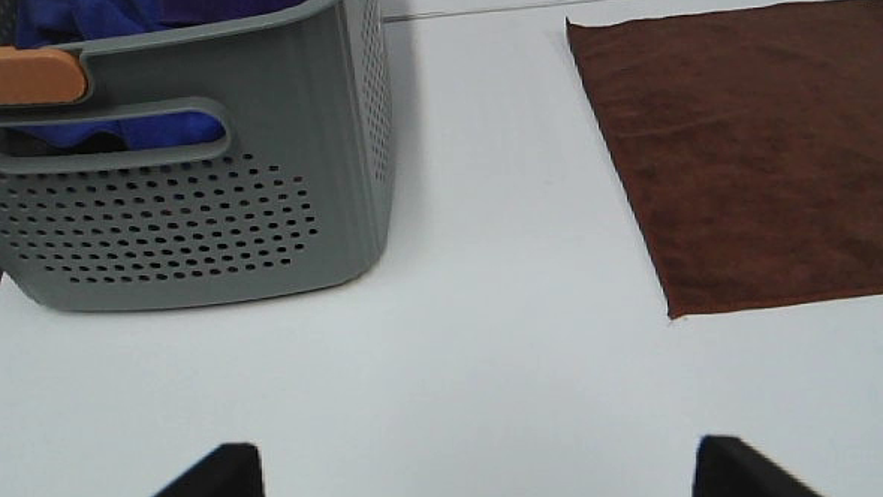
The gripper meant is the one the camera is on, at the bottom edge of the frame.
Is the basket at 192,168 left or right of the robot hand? left
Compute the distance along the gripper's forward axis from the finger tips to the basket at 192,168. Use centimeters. 28.1
